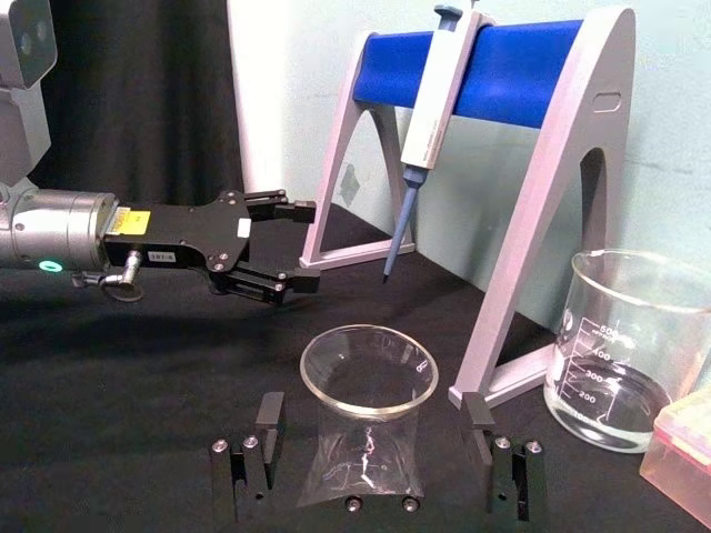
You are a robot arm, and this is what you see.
| point 522,159 z distance from camera (centimetres) | 44.2 |
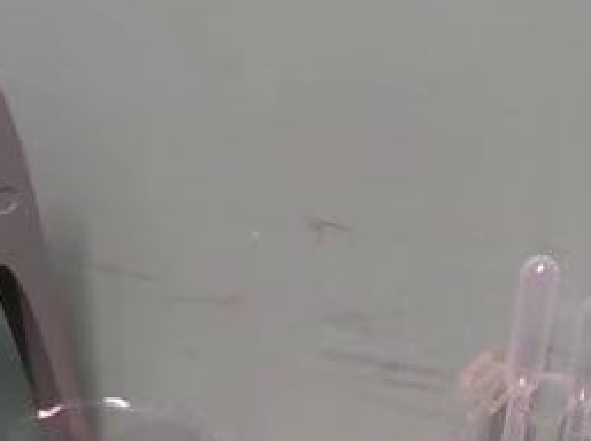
| point 454,134 z distance from camera (centimetres) | 38.0 |
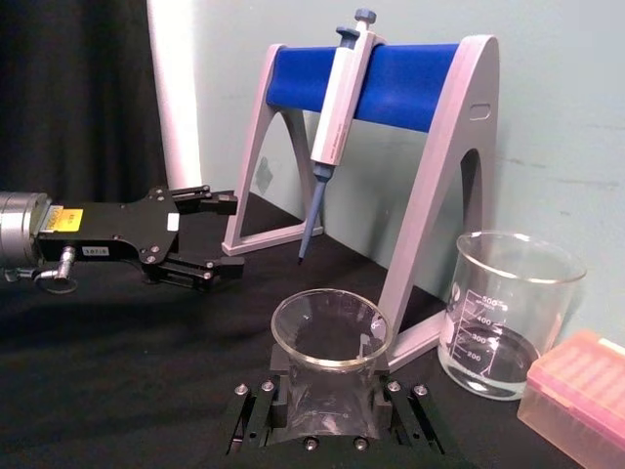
| point 518,88 z distance from camera (centimetres) | 34.1 |
